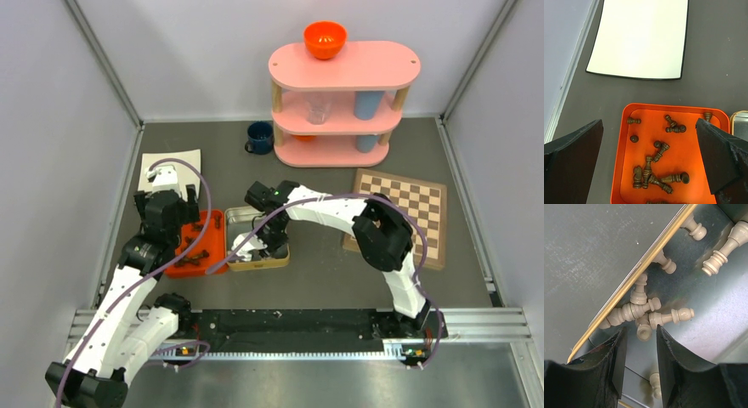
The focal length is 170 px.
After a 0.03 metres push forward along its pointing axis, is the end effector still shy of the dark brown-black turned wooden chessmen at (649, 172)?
no

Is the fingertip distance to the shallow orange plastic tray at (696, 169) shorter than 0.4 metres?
yes

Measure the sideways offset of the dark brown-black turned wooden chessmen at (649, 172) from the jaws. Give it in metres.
right by 0.002 metres

